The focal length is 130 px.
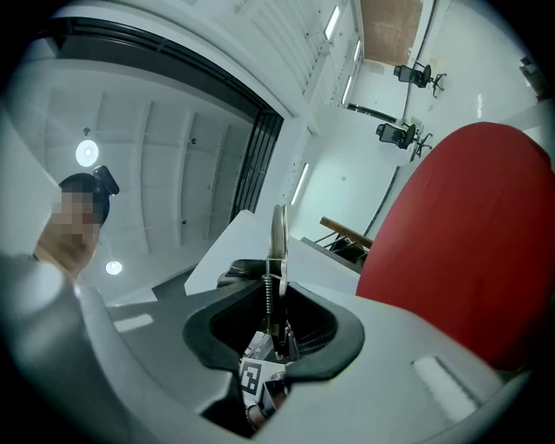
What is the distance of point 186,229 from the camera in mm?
5093

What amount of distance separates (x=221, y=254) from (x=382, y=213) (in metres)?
3.786

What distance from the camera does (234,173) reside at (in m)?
5.960

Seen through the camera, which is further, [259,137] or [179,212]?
[179,212]

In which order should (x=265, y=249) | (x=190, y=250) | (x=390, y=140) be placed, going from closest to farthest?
(x=265, y=249) → (x=390, y=140) → (x=190, y=250)

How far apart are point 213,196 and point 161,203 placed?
2233mm

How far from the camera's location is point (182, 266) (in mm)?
4672

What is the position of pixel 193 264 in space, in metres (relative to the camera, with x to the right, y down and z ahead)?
(-3.716, 2.011, 5.003)

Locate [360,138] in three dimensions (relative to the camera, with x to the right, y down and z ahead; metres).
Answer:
(2.264, -2.242, 2.952)

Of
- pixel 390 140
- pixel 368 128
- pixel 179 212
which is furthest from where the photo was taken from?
pixel 179 212

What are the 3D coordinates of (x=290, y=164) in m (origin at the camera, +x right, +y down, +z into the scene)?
(0.292, -1.296, 2.955)

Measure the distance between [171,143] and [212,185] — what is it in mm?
2358

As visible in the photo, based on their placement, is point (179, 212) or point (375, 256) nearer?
point (375, 256)

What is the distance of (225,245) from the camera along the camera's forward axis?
5.296 ft

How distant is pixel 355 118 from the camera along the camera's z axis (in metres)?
2.886

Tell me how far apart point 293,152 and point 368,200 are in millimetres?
2363

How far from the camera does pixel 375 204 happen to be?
305.0 cm

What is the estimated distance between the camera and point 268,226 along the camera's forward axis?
54.08 inches

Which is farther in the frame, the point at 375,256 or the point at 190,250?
the point at 190,250

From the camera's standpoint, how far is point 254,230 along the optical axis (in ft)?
4.651

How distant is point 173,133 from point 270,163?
347.7 cm

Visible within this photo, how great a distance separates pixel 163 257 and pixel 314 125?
7.296 metres

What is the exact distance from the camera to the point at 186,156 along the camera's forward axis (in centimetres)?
386.1
